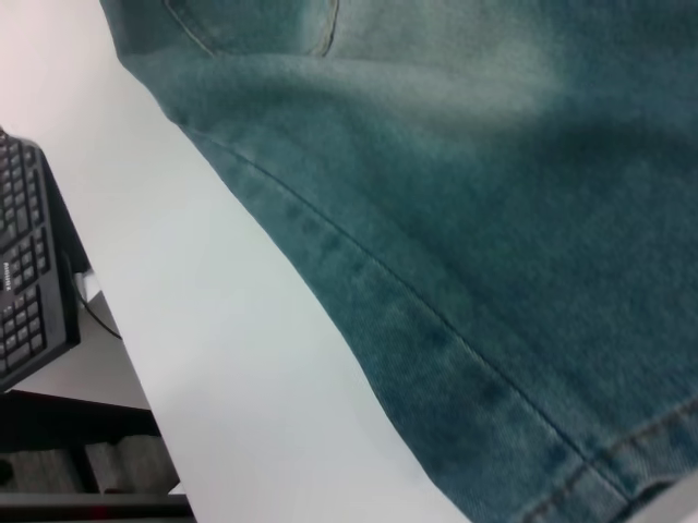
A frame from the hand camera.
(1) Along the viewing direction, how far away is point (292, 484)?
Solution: 10.5 inches
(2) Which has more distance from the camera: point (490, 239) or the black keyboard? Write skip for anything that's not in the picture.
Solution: the black keyboard
